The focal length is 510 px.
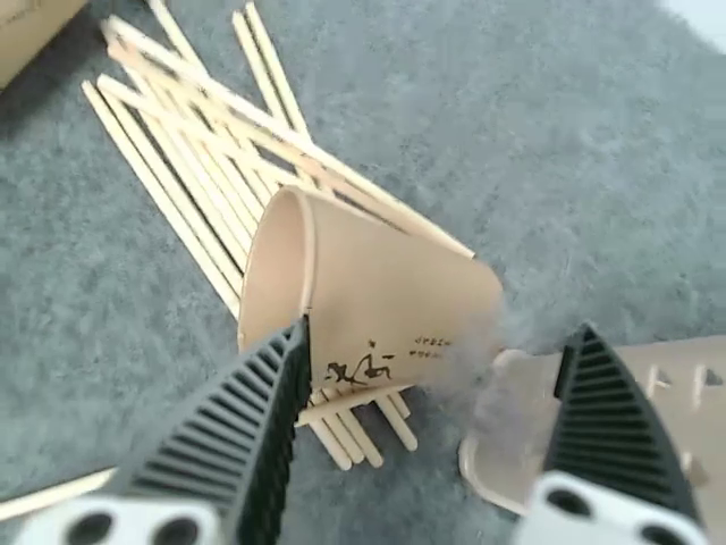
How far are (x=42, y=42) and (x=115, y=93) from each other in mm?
33

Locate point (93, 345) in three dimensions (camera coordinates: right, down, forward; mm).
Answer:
(-98, 29, 194)

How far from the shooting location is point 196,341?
0.668 ft

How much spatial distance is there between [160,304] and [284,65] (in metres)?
0.128

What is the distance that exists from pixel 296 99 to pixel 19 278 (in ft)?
0.459

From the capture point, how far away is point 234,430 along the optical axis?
3.68 inches

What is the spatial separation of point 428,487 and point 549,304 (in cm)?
10.8

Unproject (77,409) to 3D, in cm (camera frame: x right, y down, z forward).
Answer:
(-10.1, 5.1, 18.8)

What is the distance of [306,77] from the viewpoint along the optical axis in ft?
0.822

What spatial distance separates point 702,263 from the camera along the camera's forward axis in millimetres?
296

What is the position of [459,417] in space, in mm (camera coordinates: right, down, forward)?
(47, 67, 231)

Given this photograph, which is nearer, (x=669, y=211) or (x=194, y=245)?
(x=194, y=245)

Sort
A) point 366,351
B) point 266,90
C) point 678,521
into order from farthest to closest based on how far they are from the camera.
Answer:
point 266,90, point 366,351, point 678,521

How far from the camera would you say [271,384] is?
10.9 centimetres

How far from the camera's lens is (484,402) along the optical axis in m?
0.233

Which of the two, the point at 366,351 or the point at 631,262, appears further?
the point at 631,262

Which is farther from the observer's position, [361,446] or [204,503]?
[361,446]

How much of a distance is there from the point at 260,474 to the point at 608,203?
25.8 centimetres

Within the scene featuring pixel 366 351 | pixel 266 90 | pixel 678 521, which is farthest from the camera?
pixel 266 90

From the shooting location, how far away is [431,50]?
10.71 inches

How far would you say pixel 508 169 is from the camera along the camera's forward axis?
0.884 feet

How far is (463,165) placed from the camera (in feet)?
0.865

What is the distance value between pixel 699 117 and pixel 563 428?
30.0cm
